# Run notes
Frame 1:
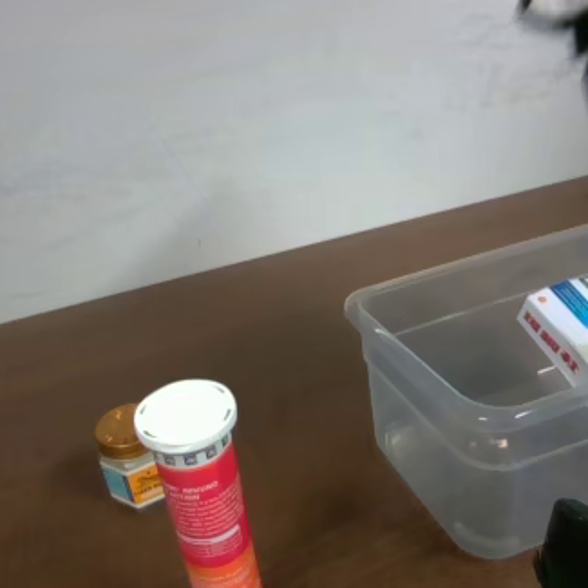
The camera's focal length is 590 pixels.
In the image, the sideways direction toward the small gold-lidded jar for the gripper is left.
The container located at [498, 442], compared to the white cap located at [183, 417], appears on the right side in the image.
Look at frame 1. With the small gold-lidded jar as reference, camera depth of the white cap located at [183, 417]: closer.
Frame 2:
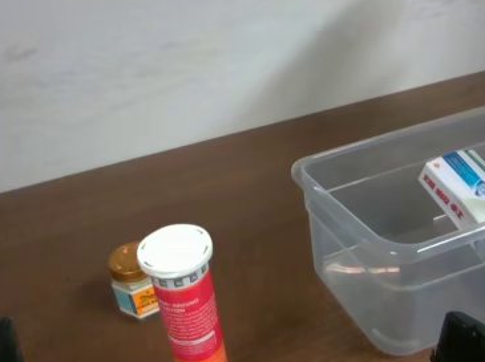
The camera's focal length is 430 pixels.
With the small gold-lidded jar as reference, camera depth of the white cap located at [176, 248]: closer.
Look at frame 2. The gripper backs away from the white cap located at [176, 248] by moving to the right.
